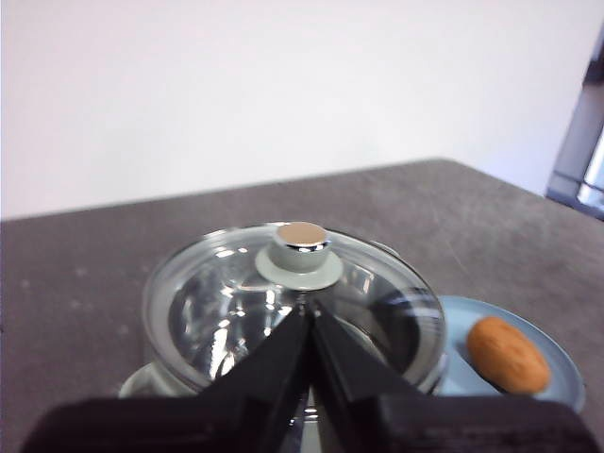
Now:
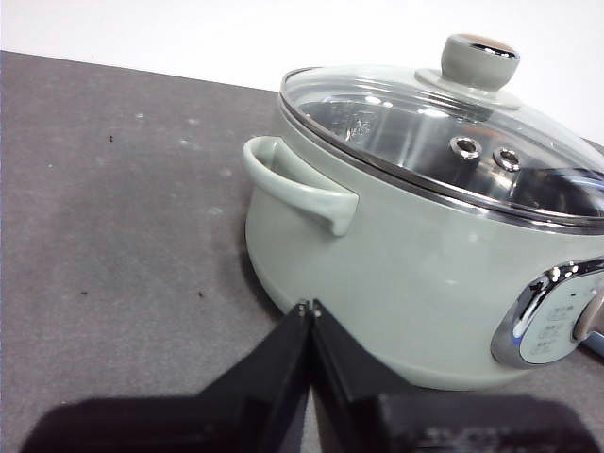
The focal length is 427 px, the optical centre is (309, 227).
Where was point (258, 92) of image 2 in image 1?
[142, 206]
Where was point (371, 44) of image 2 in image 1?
[240, 135]
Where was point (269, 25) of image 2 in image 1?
[138, 145]
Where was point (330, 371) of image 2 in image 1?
on the gripper
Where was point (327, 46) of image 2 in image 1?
[199, 148]
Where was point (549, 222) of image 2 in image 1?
hidden
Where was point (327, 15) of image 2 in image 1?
[192, 122]
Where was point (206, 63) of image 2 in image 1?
[83, 193]
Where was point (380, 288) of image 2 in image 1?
out of view
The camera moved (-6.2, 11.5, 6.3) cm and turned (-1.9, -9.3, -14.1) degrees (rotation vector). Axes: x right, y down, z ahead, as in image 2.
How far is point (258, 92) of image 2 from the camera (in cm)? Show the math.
Match in image 1: (142, 206)
Lens distortion: small
Without the rotation = (142, 206) rotated by (1.9, 9.3, 14.1) degrees = (228, 163)
Disparity in y = 163 - 92 = 71 px
Pixels from centre = 163 - 227 = -64 px
Depth = (focal length × move down - pixels from centre × move ahead) / disparity = (427 × 11.5 - (-64) × 6.3) / 71 = (4910.5 - (-403.2)) / 71 = 5313.7 / 71 = 74.8 cm
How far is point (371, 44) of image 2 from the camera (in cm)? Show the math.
Match in image 1: (240, 135)
Lens distortion: small
Without the rotation = (240, 135) rotated by (1.9, 9.3, 14.1) degrees = (335, 115)
Disparity in y = 115 - 44 = 71 px
Pixels from centre = 115 - 227 = -112 px
Depth = (focal length × move down - pixels from centre × move ahead) / disparity = (427 × 11.5 - (-112) × 6.3) / 71 = (4910.5 - (-705.6)) / 71 = 5616.1 / 71 = 79.1 cm
